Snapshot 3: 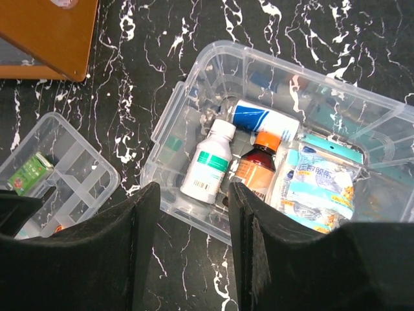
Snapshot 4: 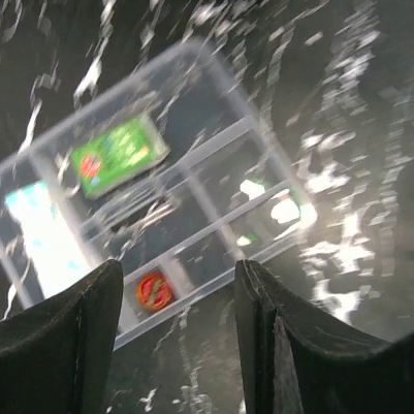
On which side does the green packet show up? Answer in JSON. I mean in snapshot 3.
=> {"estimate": "left"}
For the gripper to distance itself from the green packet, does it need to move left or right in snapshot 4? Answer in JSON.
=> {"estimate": "right"}
